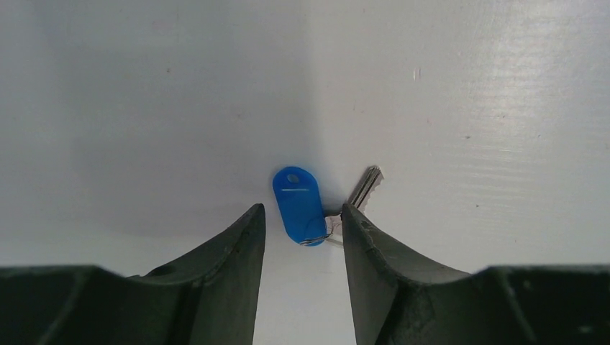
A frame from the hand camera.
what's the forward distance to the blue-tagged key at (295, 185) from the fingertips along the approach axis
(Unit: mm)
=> 8
